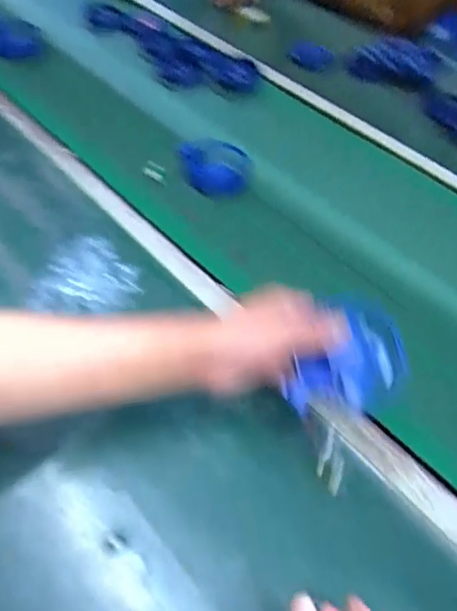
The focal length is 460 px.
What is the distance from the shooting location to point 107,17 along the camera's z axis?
90.7 centimetres

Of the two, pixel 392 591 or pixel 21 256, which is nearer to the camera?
pixel 392 591

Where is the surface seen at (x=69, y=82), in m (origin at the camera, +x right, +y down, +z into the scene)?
(-0.300, -0.420, 0.853)

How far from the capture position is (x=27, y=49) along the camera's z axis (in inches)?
32.30

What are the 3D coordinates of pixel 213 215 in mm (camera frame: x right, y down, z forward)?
(-23, -132, 679)

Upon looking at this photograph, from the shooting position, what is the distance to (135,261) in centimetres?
52.8

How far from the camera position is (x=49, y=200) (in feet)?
1.883

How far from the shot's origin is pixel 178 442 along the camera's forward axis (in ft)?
1.354

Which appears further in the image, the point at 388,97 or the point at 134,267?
the point at 388,97

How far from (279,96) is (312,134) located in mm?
93

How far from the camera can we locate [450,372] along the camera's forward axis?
49.9 centimetres

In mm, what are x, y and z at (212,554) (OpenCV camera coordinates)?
(-13, 201, 381)

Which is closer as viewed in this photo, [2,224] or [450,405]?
[450,405]

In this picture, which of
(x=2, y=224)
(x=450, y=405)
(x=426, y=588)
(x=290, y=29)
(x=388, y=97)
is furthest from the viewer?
(x=290, y=29)

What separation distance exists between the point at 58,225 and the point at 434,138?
26.86 inches

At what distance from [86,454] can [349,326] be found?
9.91 inches

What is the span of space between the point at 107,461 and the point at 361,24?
3.562 ft

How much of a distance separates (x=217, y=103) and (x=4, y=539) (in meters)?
0.724

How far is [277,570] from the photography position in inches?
14.90

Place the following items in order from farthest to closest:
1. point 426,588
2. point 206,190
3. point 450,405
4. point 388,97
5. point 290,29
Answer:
point 290,29 → point 388,97 → point 206,190 → point 450,405 → point 426,588

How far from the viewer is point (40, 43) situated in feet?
2.658

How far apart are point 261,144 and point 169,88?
19.6 centimetres

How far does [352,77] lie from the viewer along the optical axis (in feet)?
2.799
